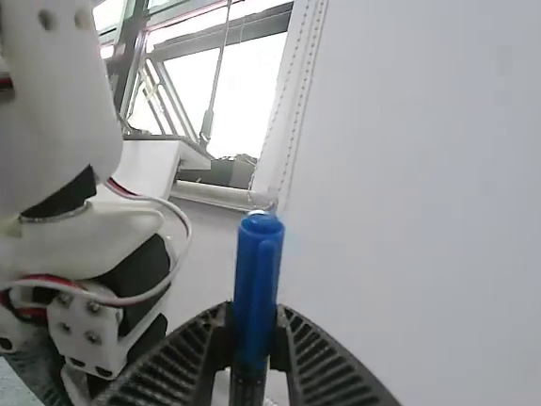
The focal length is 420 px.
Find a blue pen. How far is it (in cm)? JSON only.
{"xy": [262, 228], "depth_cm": 11.2}
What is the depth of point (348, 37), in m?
0.59
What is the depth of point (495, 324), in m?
0.40
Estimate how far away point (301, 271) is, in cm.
56.6
